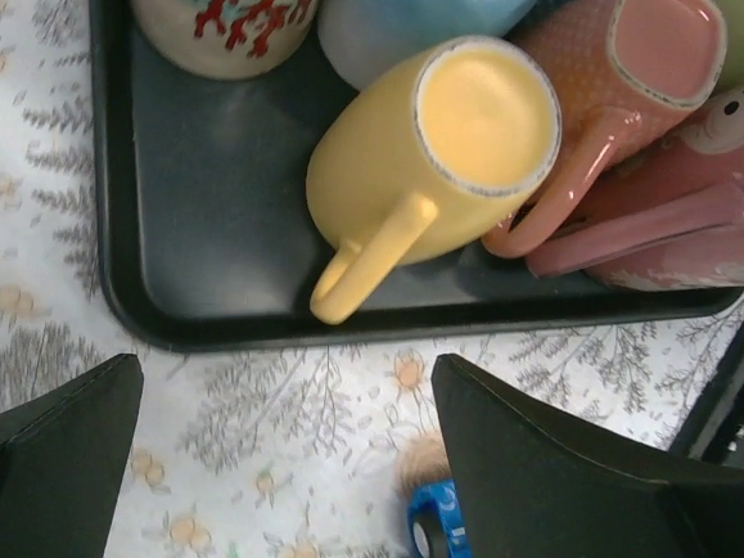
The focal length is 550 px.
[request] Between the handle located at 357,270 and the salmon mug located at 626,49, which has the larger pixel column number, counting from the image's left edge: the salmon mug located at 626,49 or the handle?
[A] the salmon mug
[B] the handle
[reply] A
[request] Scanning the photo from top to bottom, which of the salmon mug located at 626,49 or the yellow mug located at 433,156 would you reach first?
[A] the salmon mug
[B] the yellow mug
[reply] A
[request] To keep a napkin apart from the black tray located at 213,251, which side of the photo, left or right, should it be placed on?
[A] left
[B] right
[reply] B
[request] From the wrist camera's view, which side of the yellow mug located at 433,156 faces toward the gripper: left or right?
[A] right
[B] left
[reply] B
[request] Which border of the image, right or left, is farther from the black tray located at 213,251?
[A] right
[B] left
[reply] A
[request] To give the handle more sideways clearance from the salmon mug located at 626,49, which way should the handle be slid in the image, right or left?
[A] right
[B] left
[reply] B
